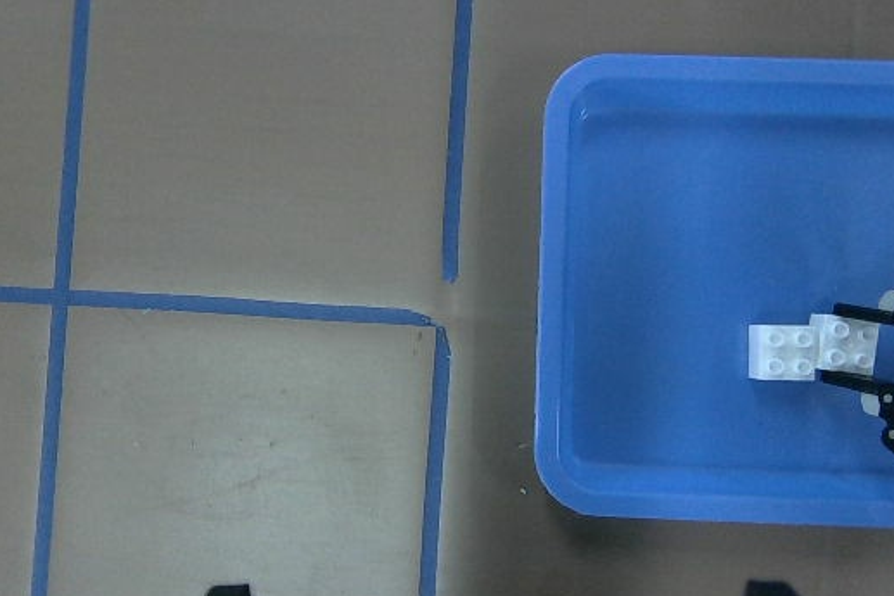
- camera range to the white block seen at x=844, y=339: 46 centimeters
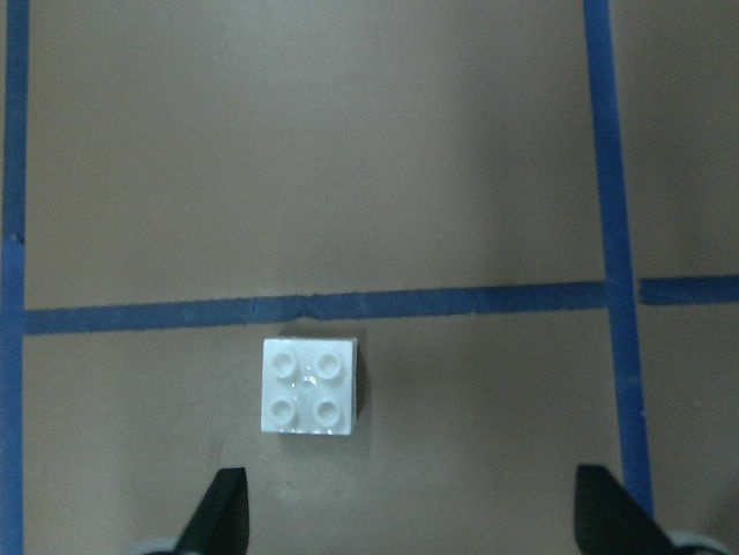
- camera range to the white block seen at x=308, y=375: 19 centimeters
